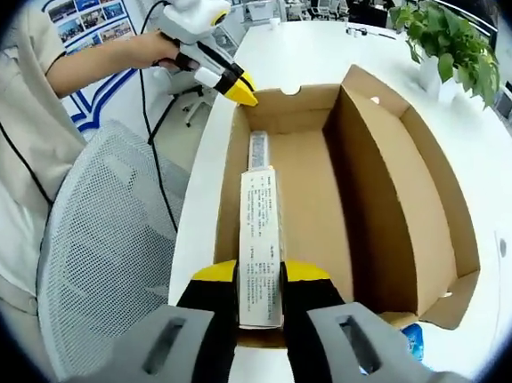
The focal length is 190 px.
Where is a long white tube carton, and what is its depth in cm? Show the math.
Pixel: (262, 236)
Opposite edges: (240, 230), (281, 230)
Apparent span = 281 - 240 = 41 px
Actual span ≈ 2.7 cm
Distance = focal length · actual span / apparent span = 190 · 2.7 / 41 = 12.5 cm
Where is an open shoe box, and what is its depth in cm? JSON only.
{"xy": [348, 192], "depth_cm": 22.6}
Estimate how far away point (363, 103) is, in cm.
21.6
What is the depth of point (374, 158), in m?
0.167
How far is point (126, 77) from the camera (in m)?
1.223
